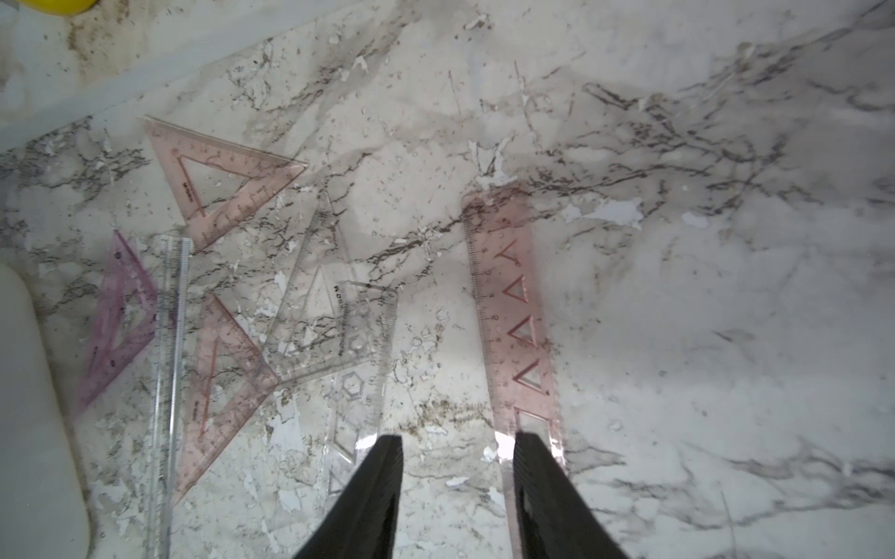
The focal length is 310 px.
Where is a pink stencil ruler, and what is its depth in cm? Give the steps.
Position in the image: (268, 171)
Opposite edges: (194, 247), (226, 141)
Apparent span = √((226 - 194)² + (247 - 141)²) = 111 px
Actual span ≈ 6.2 cm
Depth = focal length · actual span / apparent span = 310 · 6.2 / 111 = 17.3 cm
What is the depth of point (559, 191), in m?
0.141
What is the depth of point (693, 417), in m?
0.132
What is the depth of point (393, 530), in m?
0.087
